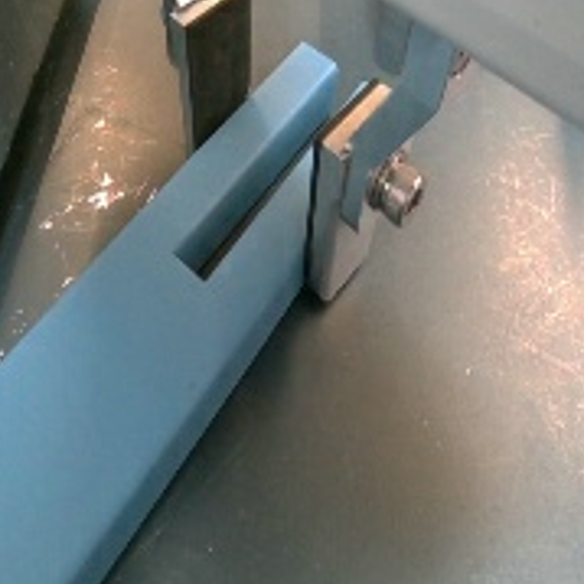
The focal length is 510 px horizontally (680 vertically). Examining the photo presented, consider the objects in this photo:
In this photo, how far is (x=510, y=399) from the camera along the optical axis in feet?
0.44

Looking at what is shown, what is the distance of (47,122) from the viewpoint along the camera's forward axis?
0.16 metres

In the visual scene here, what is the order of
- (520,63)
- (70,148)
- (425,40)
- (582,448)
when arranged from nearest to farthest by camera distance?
(520,63), (425,40), (582,448), (70,148)

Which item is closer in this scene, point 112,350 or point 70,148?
point 112,350

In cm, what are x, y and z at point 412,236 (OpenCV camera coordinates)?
(3.6, -1.2, 15.5)

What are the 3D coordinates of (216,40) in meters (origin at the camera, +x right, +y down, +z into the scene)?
(-0.022, -0.054, 0.145)

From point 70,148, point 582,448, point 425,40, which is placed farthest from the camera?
point 70,148

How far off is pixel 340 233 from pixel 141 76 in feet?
0.30

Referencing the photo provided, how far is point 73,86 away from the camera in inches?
6.70

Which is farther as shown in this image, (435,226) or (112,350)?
(435,226)

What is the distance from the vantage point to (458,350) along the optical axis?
0.14 metres

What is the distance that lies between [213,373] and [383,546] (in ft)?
0.16

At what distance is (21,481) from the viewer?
0.338 feet

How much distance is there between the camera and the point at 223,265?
0.14m

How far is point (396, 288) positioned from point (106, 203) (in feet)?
0.29

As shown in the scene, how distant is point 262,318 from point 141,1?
0.12 metres

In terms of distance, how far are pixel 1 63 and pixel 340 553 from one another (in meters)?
0.14

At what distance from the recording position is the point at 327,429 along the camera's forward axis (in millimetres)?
125

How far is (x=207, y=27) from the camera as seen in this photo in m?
0.14

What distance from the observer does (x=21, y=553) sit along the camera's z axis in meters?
0.10

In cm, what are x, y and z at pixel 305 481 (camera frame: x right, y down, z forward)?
(0.3, 3.3, 11.9)

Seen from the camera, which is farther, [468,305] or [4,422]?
[468,305]

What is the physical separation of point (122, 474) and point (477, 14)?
92 millimetres
